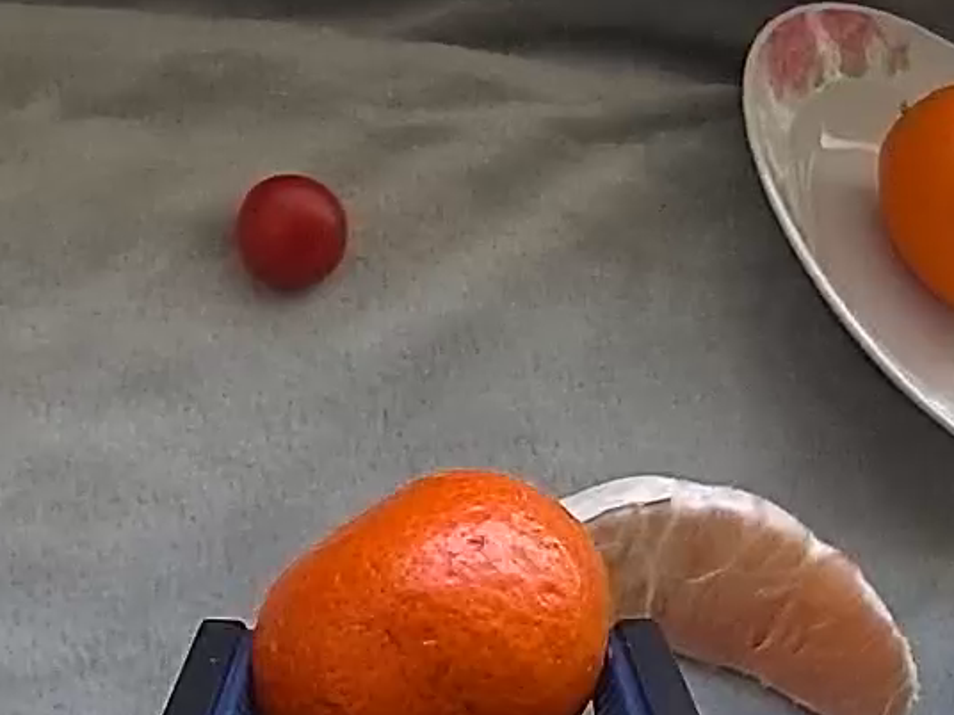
Operator: Tell me the x, y and z of the segment as seen from the camera, in mm, with x forward, y right, z up.
Robot: (229, 73, -50)
